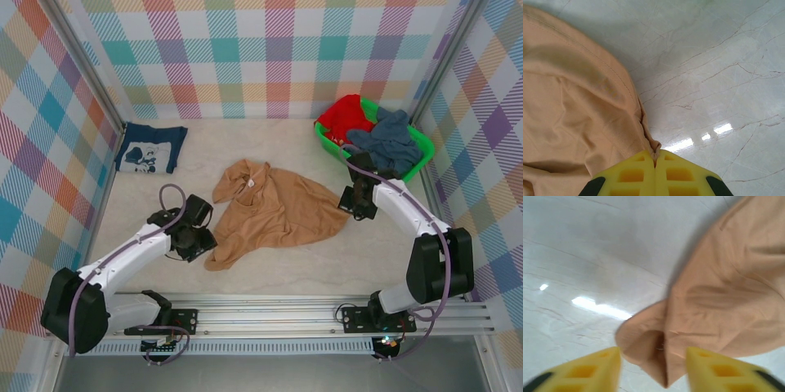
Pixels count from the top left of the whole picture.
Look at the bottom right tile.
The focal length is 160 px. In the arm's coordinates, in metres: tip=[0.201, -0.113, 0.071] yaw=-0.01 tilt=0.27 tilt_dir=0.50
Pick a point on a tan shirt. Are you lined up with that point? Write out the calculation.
Tan shirt: at (658, 351)
Going straight down, the gripper lands at: (637, 315)
Error right in the image ≈ 0.018 m
Error up in the image ≈ -0.040 m
Image right, in the arm's axes = (cos(yaw), sin(yaw)) = (cos(-0.01), sin(-0.01)) = (1.000, -0.010)
Image up, in the arm's axes = (-sin(yaw), cos(yaw)) = (0.010, 1.000)
Move = error right × image right + error up × image up = 0.018 × (1.000, -0.010) + (-0.040) × (0.010, 1.000) = (0.018, -0.040) m
New position = tip + move = (0.201, -0.113) + (0.018, -0.040) = (0.219, -0.153) m
Length of the move = √(0.018² + (-0.040)²) = 0.044 m
Lined up (within 0.02 m)? 0.044 ≥ 0.02, so no
